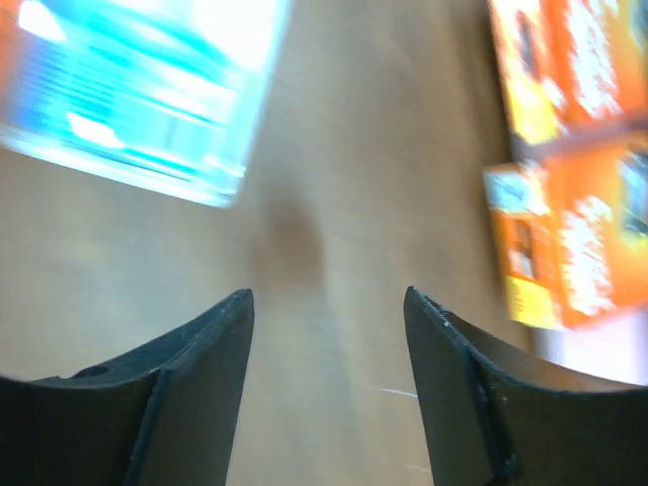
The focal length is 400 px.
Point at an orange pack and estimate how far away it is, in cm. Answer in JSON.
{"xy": [570, 212], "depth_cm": 22.2}
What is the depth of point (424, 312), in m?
0.119
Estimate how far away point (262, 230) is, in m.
0.240
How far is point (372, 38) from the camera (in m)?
0.239
